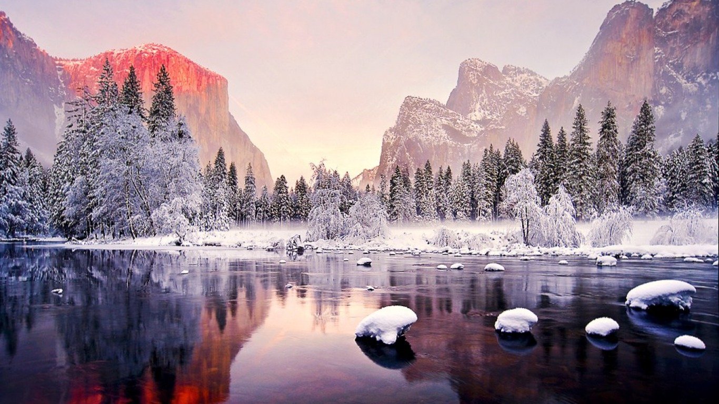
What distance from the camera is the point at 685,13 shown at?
10.0 meters

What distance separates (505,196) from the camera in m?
39.7

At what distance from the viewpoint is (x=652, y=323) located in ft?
31.8

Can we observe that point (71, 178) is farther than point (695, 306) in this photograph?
Yes

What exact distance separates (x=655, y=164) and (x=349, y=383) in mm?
44393

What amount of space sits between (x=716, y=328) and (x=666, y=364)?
384cm

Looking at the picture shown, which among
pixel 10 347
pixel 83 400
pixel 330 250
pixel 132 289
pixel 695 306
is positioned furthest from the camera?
pixel 330 250

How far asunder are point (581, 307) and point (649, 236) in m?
20.4

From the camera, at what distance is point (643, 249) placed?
2731 cm

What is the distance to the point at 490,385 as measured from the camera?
5.82 m

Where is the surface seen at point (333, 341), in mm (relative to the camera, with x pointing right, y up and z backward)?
(-562, -3062, -8453)

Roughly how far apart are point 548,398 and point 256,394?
13.5ft

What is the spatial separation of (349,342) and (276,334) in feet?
5.72

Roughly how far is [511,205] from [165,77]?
1932 inches

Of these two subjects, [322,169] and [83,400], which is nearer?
[83,400]

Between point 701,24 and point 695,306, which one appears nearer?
point 701,24

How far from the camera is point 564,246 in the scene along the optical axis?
114ft

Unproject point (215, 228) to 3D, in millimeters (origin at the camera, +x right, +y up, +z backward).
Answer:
(-19304, -3564, -51531)

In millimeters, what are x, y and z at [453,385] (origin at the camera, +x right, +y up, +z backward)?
(1429, -2797, -5844)

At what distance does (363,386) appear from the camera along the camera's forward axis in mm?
5801

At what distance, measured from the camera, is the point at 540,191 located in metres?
56.3

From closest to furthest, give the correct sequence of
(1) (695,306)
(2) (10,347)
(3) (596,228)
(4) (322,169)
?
(2) (10,347) → (1) (695,306) → (3) (596,228) → (4) (322,169)

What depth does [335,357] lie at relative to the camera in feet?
23.9
